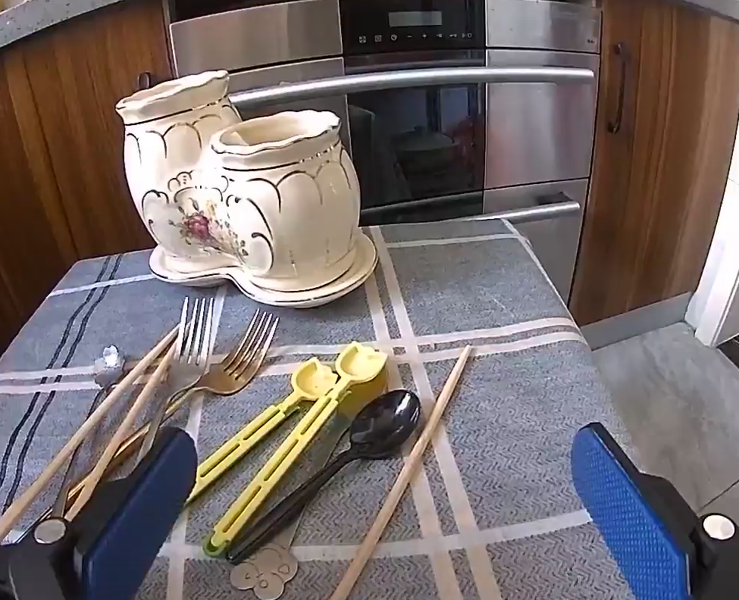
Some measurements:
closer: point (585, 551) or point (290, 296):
point (585, 551)
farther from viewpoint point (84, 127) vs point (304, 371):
point (84, 127)
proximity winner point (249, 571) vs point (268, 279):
point (249, 571)
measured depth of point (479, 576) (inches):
6
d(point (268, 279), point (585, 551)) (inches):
9
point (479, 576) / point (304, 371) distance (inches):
6
